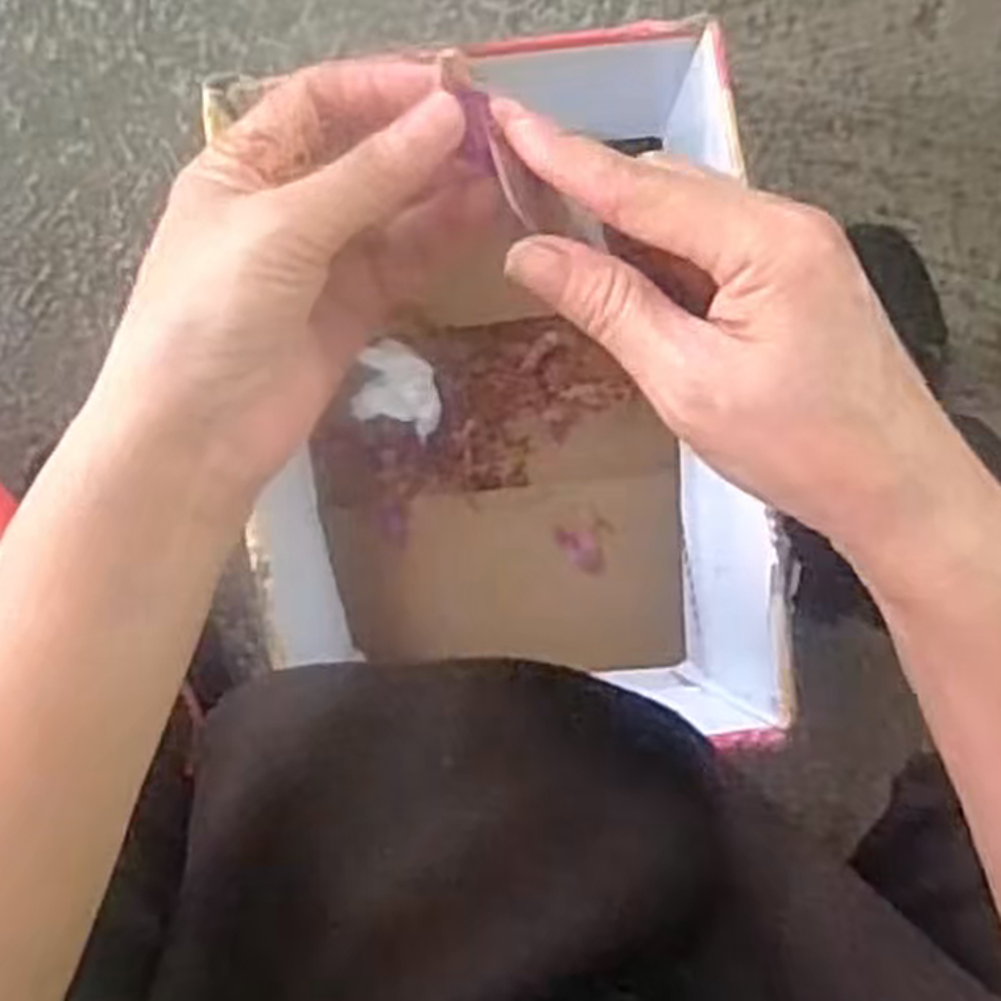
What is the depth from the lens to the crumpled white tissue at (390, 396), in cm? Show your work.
Edges: (351, 395), (440, 422)
Physical size across the view ≈ 5.9 cm
Apparent size = √((440 − 351)² + (422 − 395)²) = 93 px
Focal length ≈ 1230 px
Distance from the camera = focal length × physical size / apparent size = 1230 × 5.9 / 93 = 78.0 cm
